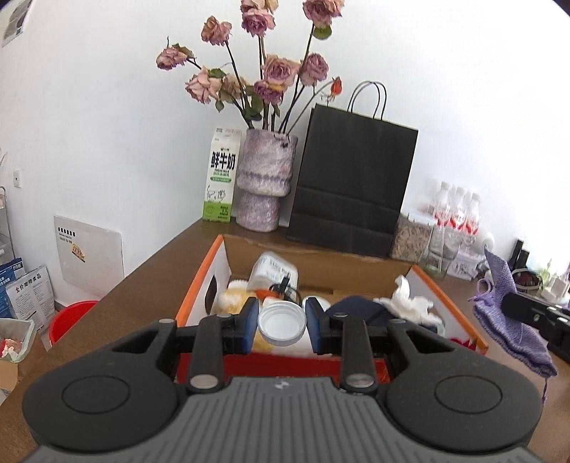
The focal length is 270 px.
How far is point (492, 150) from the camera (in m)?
0.613
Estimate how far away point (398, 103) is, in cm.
61.6
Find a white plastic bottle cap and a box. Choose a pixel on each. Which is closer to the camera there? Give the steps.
White plastic bottle cap: pixel (281, 323), depth ~ 13.0 cm
Box: pixel (331, 275), depth ~ 43.1 cm
Comparison: 13.0 < 43.1
Closer to the camera: white plastic bottle cap
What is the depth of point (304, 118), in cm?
64.4
